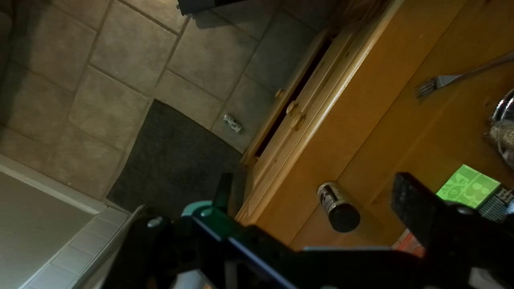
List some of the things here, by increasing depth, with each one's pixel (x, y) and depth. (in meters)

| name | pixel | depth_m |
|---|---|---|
| metal fork | [433, 84] | 0.461 |
| green box | [467, 186] | 0.477 |
| wooden drawer cabinet | [357, 121] | 0.483 |
| dark gray mat | [173, 163] | 1.444 |

